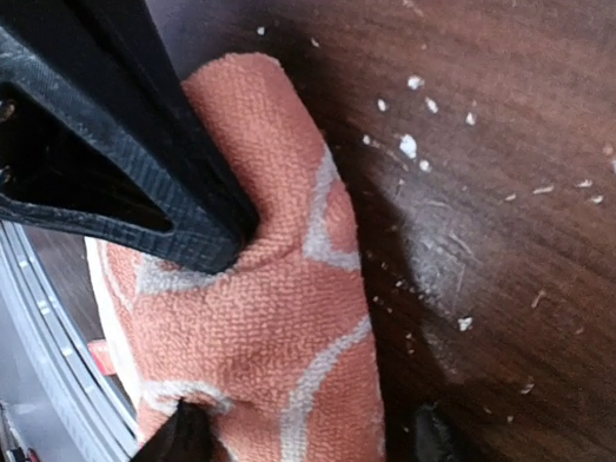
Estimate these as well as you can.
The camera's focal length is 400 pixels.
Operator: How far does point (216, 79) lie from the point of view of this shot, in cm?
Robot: Looks like 8.8 centimeters.
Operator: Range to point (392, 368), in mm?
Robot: Looks like 101 millimeters.
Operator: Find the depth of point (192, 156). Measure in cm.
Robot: It's 8.1 centimeters away.
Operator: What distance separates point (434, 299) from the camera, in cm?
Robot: Estimated at 9.3 centimeters.
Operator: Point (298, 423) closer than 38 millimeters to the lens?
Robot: nope
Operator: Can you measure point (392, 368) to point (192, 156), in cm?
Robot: Close to 7.3 centimeters.
